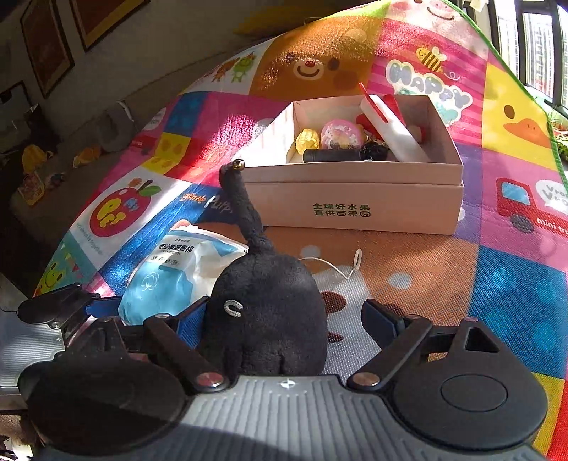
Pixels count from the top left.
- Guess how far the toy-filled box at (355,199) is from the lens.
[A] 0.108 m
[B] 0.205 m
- B
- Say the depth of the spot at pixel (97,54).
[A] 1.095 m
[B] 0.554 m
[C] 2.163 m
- A
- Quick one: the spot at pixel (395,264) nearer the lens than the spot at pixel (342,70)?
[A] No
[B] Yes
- B
